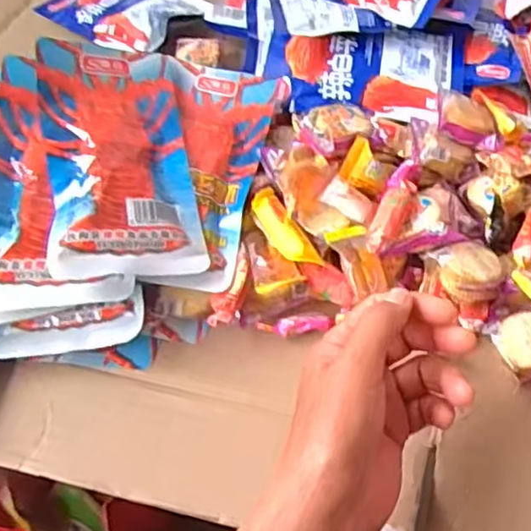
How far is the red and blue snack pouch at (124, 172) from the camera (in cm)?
45.3
